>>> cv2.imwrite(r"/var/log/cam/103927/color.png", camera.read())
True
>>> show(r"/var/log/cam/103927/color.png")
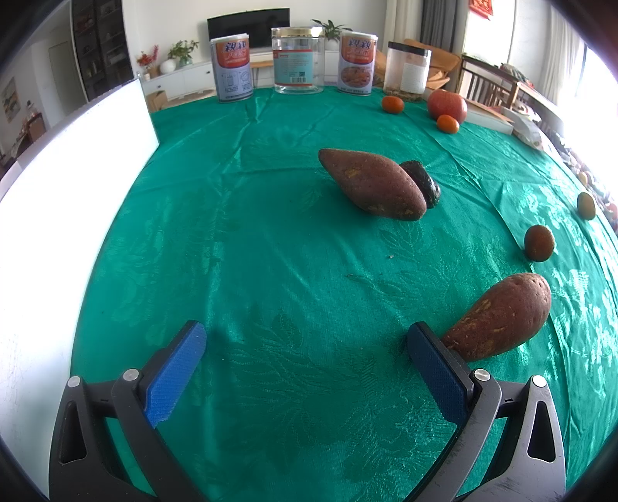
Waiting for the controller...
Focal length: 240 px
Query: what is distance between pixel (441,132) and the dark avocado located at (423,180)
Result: Approx. 8.0 inches.
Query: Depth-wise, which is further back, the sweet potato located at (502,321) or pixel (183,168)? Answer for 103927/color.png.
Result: Pixel (183,168).
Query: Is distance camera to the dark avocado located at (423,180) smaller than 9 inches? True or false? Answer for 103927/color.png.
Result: True.
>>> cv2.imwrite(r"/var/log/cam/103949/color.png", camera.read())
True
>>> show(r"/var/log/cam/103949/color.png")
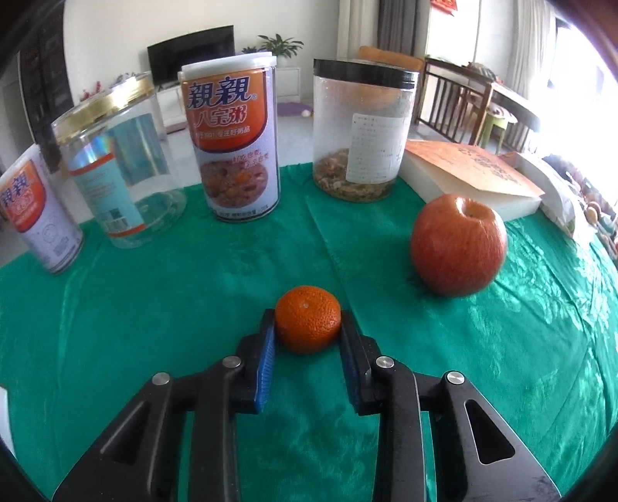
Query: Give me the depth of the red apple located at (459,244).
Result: Approx. 4.4 inches.
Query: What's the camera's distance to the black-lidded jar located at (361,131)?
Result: Approx. 6.1 inches.
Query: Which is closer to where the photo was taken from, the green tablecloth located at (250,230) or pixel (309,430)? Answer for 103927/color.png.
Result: Pixel (309,430).
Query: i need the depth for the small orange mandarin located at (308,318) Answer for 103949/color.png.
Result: Approx. 4.1 inches.
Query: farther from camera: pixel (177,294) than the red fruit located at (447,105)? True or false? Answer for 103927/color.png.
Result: False.
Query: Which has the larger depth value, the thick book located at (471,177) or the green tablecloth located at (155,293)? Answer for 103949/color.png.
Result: The thick book.
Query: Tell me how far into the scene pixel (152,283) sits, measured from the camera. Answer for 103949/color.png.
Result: Approx. 5.5 inches.
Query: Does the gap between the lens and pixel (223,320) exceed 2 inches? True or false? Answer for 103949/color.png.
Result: True.
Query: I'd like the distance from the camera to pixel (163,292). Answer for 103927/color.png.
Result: Approx. 4.8 inches.
